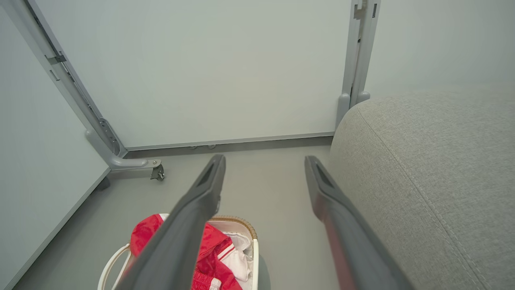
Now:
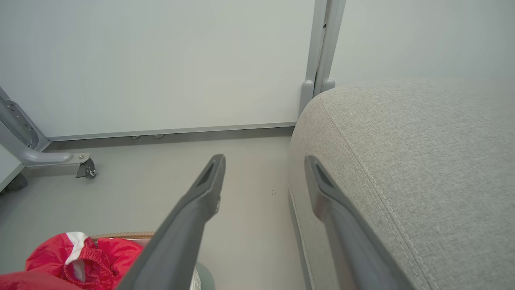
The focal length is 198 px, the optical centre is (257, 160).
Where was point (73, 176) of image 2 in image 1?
[147, 178]
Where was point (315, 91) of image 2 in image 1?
[351, 103]
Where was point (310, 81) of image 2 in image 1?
[346, 94]
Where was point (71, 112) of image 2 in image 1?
[147, 127]
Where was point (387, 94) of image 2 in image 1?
[416, 101]
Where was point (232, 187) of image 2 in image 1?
[277, 188]
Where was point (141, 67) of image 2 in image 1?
[204, 90]
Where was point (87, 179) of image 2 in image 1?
[158, 181]
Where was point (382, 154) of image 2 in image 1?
[410, 147]
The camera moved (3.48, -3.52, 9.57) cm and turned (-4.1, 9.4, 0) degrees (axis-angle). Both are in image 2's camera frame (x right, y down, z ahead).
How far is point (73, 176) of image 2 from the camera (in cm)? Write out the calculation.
Same point in image 1: (147, 178)
Lens distortion: too large to triangulate
Depth ~ 70.1 cm
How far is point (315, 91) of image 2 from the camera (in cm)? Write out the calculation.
Same point in image 1: (351, 103)
Lens distortion: small
Without the rotation = (351, 103) rotated by (4.1, -9.4, 0) degrees = (315, 91)
Shift in x = 315 - 315 = 0 px, too small to triangulate
Depth ~ 67.5 cm
